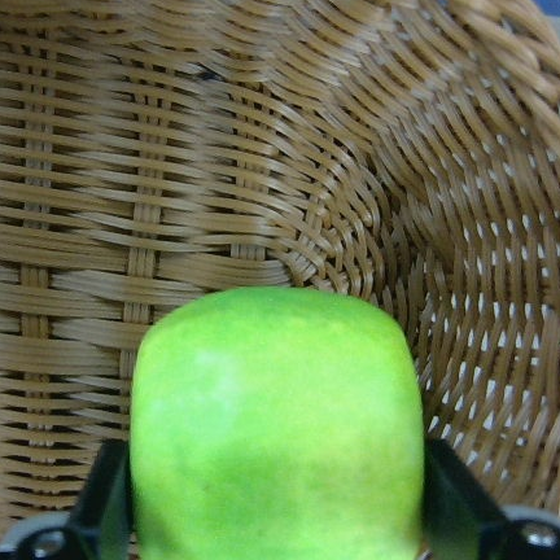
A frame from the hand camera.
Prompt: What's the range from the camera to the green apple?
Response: 13.1 centimeters

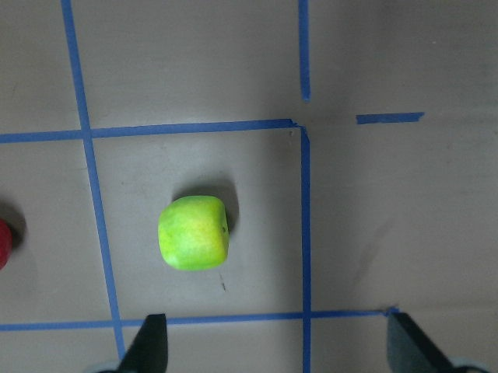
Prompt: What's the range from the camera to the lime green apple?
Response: 34.8 centimeters

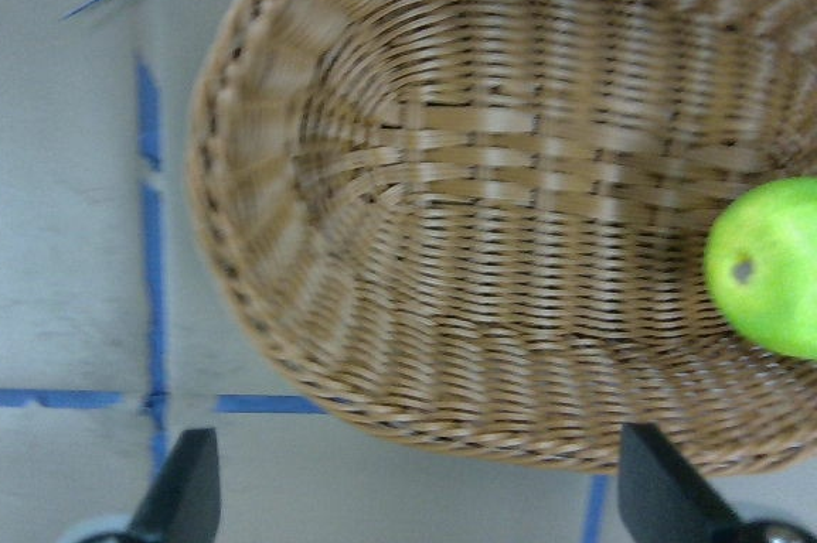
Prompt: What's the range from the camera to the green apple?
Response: 27.0 centimeters

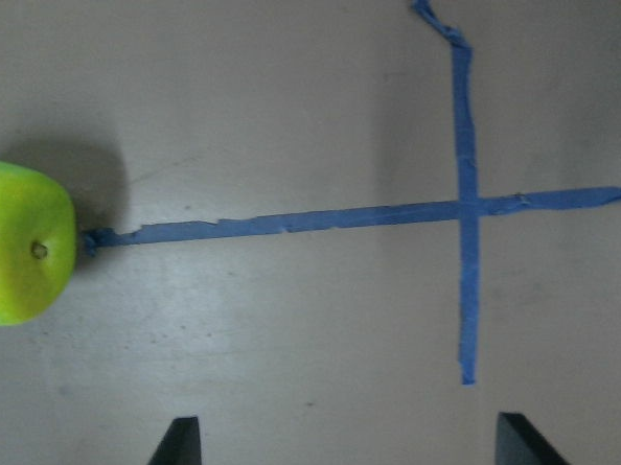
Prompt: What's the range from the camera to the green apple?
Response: 21.7 centimeters

